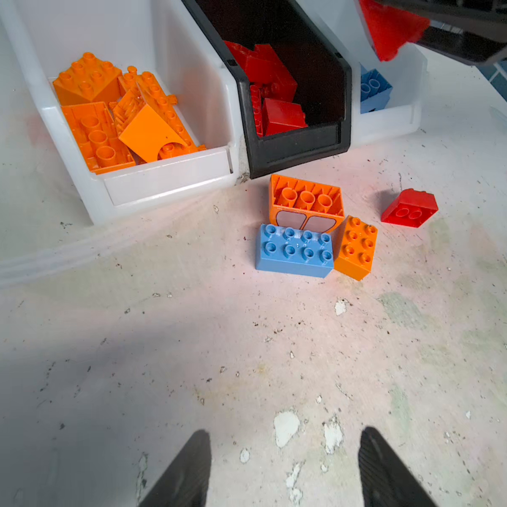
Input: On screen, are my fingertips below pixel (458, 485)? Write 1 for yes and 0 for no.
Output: 0.
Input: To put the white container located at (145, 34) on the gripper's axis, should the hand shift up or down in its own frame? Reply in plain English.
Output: For pointing at the white container located at (145, 34), the required vertical shift in the gripper's frame is up.
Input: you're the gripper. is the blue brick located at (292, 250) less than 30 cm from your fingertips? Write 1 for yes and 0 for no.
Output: 1
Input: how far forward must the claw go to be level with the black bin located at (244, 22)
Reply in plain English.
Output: Still 32.5 cm.
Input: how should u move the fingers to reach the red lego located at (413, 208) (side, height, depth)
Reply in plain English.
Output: Roughly 13.5 cm to the right, 0.9 cm up and 23.0 cm forward.
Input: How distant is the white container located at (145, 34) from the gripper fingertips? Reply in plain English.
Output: Approximately 33.8 cm.
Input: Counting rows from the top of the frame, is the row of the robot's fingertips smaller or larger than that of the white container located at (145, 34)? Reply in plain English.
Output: The row number is larger for the robot's fingertips.
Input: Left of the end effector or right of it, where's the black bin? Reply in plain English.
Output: The answer is left.
